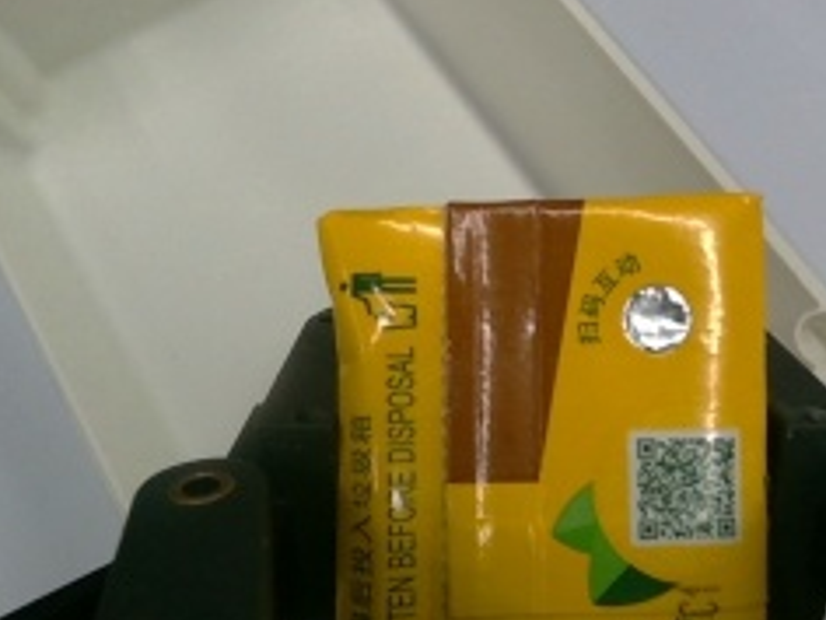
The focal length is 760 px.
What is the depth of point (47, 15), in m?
0.302
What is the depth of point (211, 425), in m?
0.278
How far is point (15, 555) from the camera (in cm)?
26.4
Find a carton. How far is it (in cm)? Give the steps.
Pixel: (547, 443)
Edges: (336, 488), (769, 473)
Apparent size = √((769 - 336)² + (488 - 473)²) = 433 px
Real size ≈ 4.3 cm
Depth = focal length · real size / apparent size = 760 · 4.3 / 433 = 7.5 cm
